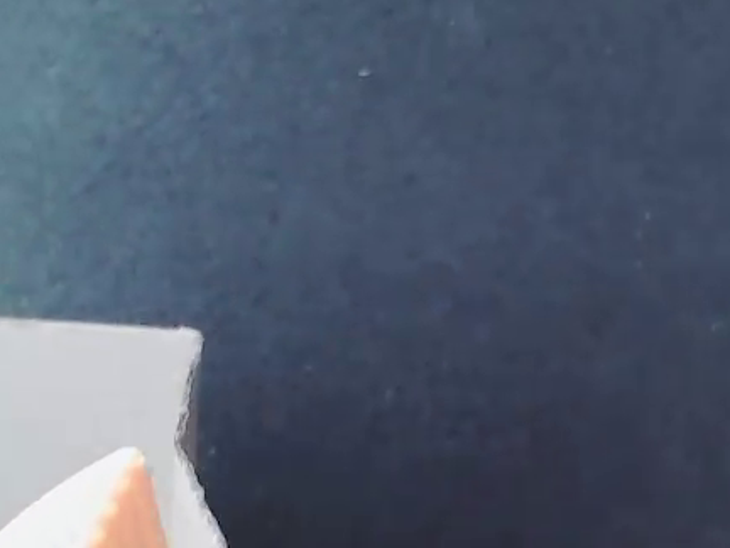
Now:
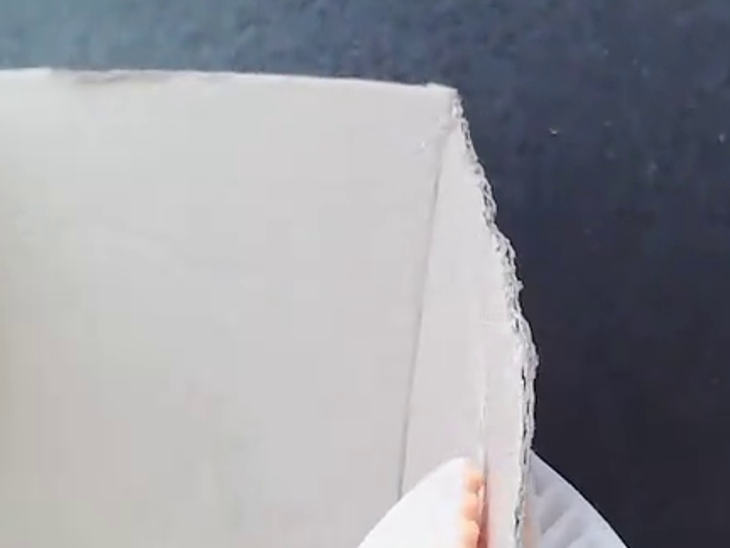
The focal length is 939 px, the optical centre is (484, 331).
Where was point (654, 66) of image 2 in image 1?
[387, 310]
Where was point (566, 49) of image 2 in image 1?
[315, 300]
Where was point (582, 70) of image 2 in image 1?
[327, 317]
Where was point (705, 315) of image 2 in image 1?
[439, 515]
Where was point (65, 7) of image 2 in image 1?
out of view
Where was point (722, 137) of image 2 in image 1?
[445, 366]
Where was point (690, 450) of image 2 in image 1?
out of view
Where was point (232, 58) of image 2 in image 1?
[44, 306]
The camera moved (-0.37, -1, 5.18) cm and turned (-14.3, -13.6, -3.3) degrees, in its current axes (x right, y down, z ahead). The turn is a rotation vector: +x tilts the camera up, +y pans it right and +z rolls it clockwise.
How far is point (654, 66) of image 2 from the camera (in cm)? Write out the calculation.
Match in image 1: (387, 310)
Lens distortion: too large to triangulate
Depth ≈ 24.4 cm
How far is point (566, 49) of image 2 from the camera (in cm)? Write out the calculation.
Match in image 1: (315, 300)
Lens distortion: too large to triangulate
Depth ≈ 25.1 cm
